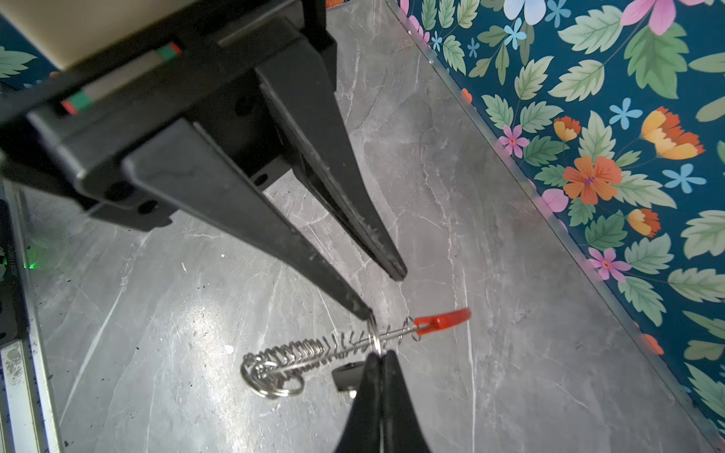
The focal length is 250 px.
The spot at pixel (238, 348) is less than 45 cm from camera, true?

Yes.

Along the viewing direction, how far away is the spot at pixel (506, 366)?

35.9 cm.

how far the spot at pixel (554, 189) from the spot at pixel (506, 366)

28.5 cm.

